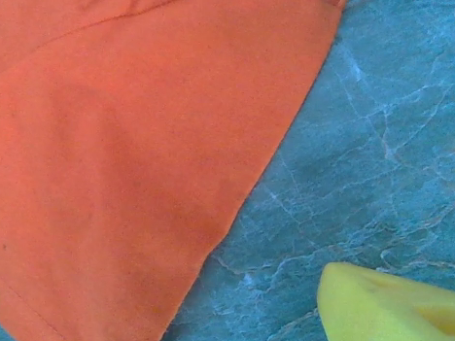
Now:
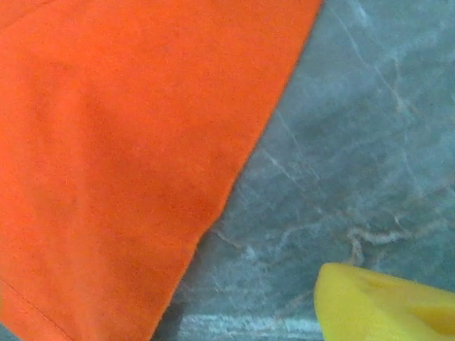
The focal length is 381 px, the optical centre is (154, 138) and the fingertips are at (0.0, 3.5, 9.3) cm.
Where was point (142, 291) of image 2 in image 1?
[149, 304]
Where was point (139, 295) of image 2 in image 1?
[146, 308]
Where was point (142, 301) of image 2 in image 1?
[149, 313]
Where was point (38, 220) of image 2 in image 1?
[51, 231]
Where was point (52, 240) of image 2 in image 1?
[63, 251]
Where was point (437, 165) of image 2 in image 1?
[418, 208]
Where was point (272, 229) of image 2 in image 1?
[269, 258]
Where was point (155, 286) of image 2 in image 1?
[162, 300]
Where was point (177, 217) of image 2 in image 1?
[185, 236]
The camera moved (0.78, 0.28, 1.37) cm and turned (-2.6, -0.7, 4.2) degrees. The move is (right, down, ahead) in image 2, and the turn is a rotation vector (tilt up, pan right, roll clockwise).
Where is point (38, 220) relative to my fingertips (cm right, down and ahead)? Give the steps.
Match in image 1: (51, 231)
Lens distortion: small
With the camera's turn undone = (51, 231) rotated by (2.6, 0.7, -4.2) degrees = (63, 220)
Parallax in x = 63 - 38 = 25 px
Pixels from centre = 63 - 154 = -91 px
Depth = (focal length · move right - pixels from centre · move ahead) / parallax = (381 · 0.78 - (-91) · 1.37) / 25 = (297.18 - (-124.67)) / 25 = 421.85 / 25 = 16.9 cm
Right of the camera = (x - centre x) · depth / focal length = (38 - 154) · 16.9 / 381 = -5.1 cm
Down from the camera = (y - centre y) · depth / focal length = (220 - 138) · 16.9 / 381 = 3.6 cm
From the fingertips = (right, down, depth) - fingertips = (-5.1, 3.6, 16.9) - (0.0, 3.5, 9.3) = (-5.1, 0.1, 7.6) cm
Between the fingers? no
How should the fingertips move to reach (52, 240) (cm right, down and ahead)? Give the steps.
Match in image 1: (63, 251)
Lens distortion: small
With the camera's turn undone = (63, 251) rotated by (2.6, 0.7, -4.2) degrees = (77, 238)
Parallax in x = 77 - 52 = 25 px
Pixels from centre = 77 - 154 = -77 px
Depth = (focal length · move right - pixels from centre · move ahead) / parallax = (381 · 0.78 - (-77) · 1.37) / 25 = (297.18 - (-105.49)) / 25 = 402.67 / 25 = 16.1 cm
Right of the camera = (x - centre x) · depth / focal length = (52 - 154) · 16.1 / 381 = -4.3 cm
Down from the camera = (y - centre y) · depth / focal length = (240 - 138) · 16.1 / 381 = 4.3 cm
From the fingertips = (right, down, depth) - fingertips = (-4.3, 4.3, 16.1) - (0.0, 3.5, 9.3) = (-4.3, 0.8, 6.8) cm
Between the fingers? no
